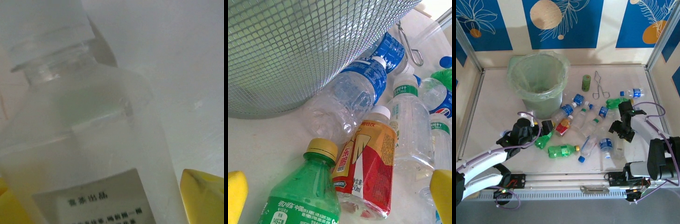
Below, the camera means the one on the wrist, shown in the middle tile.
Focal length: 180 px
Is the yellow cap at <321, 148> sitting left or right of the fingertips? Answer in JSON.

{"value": "left"}

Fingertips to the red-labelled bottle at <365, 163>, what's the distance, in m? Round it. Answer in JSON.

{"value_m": 0.08}

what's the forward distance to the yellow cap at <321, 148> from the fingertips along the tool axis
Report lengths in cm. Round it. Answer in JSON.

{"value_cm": 7}

